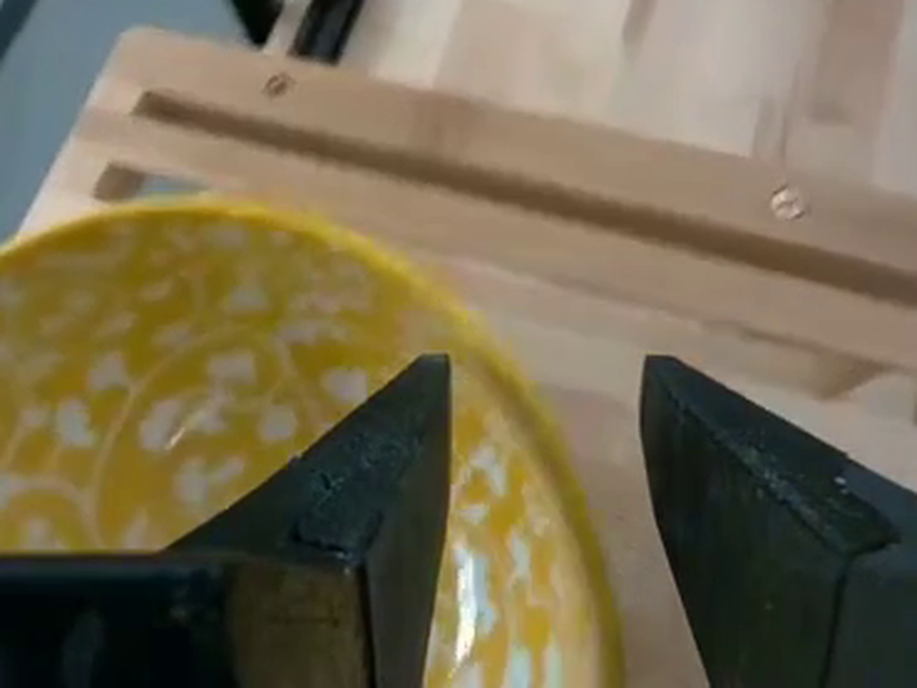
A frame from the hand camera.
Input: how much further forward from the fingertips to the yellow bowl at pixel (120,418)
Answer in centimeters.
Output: 2.4 cm
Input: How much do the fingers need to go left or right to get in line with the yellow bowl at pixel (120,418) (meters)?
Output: 0.072 m to the left
